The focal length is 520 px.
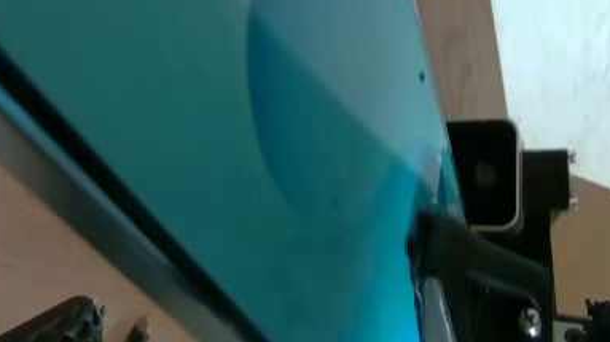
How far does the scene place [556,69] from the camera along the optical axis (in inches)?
26.41

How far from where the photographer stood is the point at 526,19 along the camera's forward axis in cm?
60.7

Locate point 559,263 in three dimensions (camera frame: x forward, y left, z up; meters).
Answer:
(0.926, -0.469, -0.170)

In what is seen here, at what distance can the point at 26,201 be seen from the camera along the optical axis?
251 millimetres

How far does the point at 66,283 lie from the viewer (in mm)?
291

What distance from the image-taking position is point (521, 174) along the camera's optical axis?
0.598 feet

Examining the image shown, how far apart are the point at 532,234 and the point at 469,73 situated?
0.519 meters

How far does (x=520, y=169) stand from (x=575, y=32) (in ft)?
1.608

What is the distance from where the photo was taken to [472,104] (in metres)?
0.720

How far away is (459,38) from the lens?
0.584 meters

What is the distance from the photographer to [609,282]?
34.60 inches

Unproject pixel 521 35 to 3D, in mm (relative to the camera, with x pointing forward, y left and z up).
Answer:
(645, -281, 175)

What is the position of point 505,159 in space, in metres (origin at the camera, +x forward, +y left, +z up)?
(0.182, -0.073, 0.004)

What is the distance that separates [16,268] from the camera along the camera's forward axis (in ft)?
0.863
